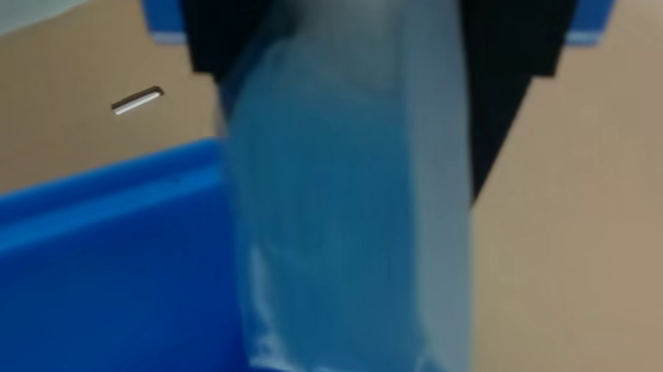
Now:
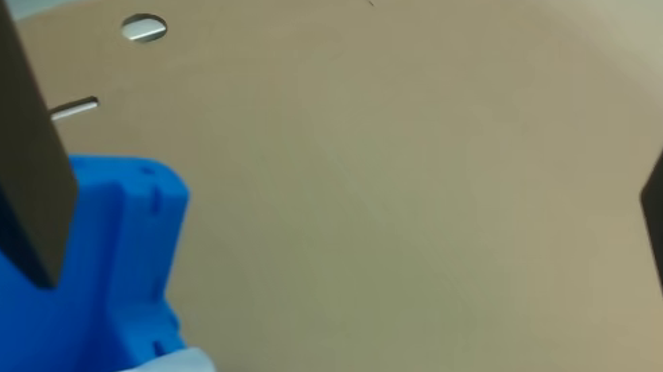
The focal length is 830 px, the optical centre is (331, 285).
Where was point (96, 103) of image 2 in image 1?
[159, 92]
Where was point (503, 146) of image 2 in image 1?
[562, 99]
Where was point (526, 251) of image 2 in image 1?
[609, 199]
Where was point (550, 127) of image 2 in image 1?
[601, 77]
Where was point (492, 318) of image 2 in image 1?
[594, 267]
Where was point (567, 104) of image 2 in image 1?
[612, 54]
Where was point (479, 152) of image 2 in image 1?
[541, 108]
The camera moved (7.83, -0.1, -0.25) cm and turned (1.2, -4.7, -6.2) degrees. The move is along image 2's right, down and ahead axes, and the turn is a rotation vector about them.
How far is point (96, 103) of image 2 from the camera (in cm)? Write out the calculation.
Match in image 1: (159, 92)
Lens distortion: small
Corrected for the turn = (159, 92) rotated by (-1.2, 4.7, 6.2) degrees = (250, 99)
Shift in x = 250 - 96 = 154 px
Pixels from centre = 250 - 331 = -81 px
Depth = (focal length · move right - pixels from centre · move ahead) / shift = (830 · 7.83 - (-81) · (-0.25)) / 154 = (6498.9 - 20.25) / 154 = 6478.65 / 154 = 42.1 cm
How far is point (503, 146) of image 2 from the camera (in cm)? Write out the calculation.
Match in image 1: (562, 99)
Lens distortion: small
Corrected for the turn = (562, 99) rotated by (-1.2, 4.7, 6.2) degrees = (654, 143)
Shift in x = 654 - 503 = 151 px
Pixels from centre = 654 - 331 = 323 px
Depth = (focal length · move right - pixels from centre · move ahead) / shift = (830 · 7.83 - 323 · (-0.25)) / 151 = (6498.9 - (-80.75)) / 151 = 6579.65 / 151 = 43.6 cm
